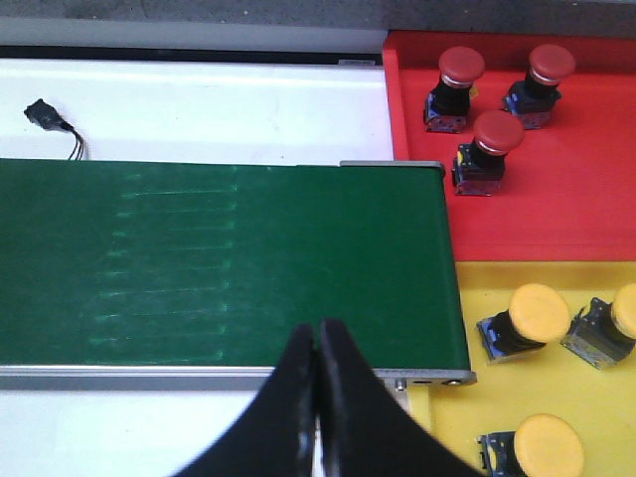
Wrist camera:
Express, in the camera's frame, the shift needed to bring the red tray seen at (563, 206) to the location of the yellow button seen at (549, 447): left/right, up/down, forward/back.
9.0 centimeters left; 13.9 centimeters down; 16.1 centimeters back.

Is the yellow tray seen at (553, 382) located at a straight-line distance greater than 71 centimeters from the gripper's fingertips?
No.

